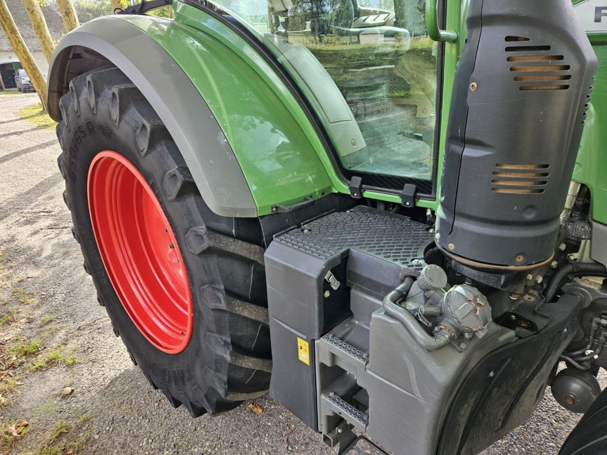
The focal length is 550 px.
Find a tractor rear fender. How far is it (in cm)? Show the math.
Location: (203, 131)
Endpoints: (82, 25), (322, 195)
Size in the image = sqrt((322 - 82)**2 + (195 - 25)**2) = 294 px
True size ~ 117.3 cm
Distance = focal length * true size / size in the image = 550 * 117.3 / 294 = 219.4 cm
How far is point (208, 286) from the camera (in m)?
2.158
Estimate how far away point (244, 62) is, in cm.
241.8
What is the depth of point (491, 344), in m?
1.775
